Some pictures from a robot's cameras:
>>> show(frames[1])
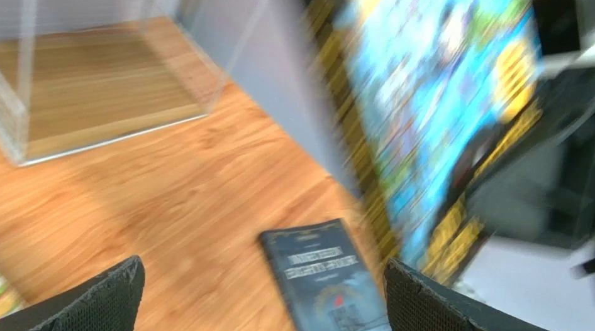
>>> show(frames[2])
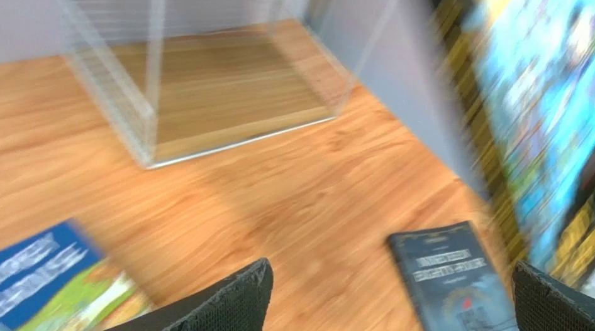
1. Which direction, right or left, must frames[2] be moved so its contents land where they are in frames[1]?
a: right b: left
b
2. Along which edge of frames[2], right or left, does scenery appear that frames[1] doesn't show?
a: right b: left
b
